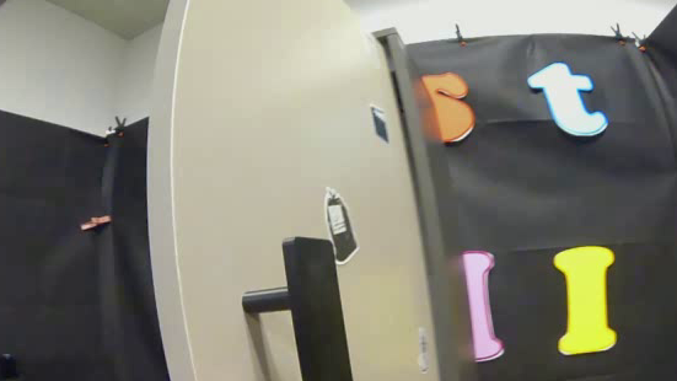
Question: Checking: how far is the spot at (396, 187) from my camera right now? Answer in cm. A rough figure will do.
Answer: around 37 cm

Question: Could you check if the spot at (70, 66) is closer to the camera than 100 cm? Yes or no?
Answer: no

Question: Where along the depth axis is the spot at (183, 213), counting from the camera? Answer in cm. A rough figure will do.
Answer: around 13 cm

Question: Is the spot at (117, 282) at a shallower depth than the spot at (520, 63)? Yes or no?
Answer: no

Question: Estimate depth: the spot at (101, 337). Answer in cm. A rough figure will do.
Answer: around 103 cm

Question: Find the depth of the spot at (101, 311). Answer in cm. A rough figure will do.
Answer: around 108 cm

